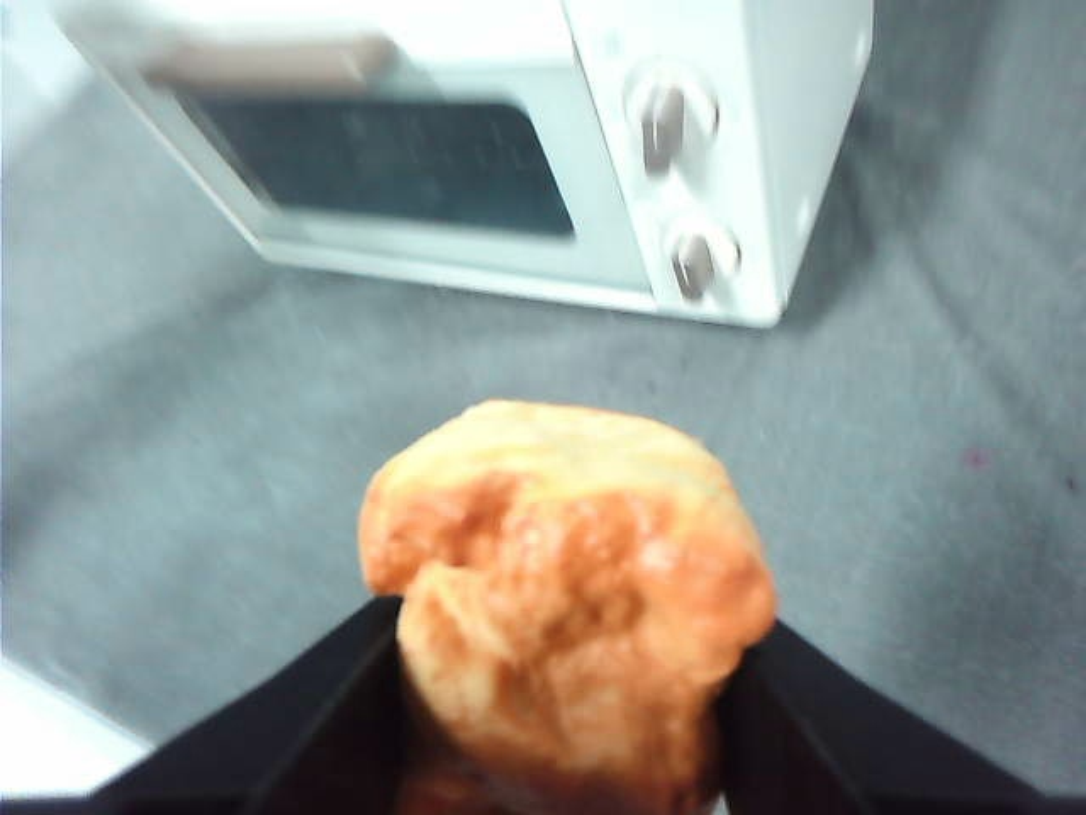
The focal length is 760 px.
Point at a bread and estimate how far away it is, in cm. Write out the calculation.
Location: (569, 579)
Edge pixels: (403, 605), (775, 610)
Span in the image = √((775 − 403)² + (610 − 605)²) = 372 px
Actual span ≈ 4.3 cm
Distance = focal length × actual span ÷ span in the image = 760 × 4.3 ÷ 372 = 8.8 cm
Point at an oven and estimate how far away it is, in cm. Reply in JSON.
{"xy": [511, 153], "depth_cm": 35.3}
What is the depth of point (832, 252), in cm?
42.6
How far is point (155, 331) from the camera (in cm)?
56.9
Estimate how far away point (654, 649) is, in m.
0.083
